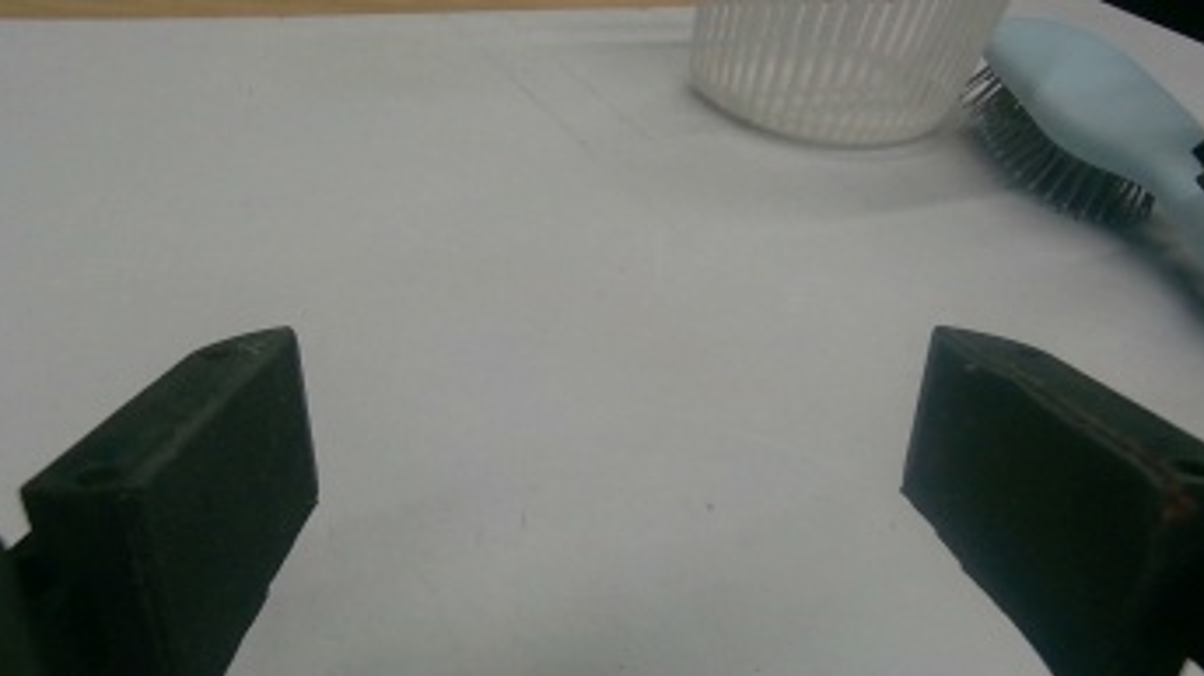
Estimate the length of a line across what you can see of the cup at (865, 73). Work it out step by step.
True size: about 12.1 cm
Edges: (691, 73), (971, 73)
Apparent size = 971 - 691 = 280 px
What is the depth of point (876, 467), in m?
0.188
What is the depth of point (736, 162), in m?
0.306
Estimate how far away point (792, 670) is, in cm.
14.4
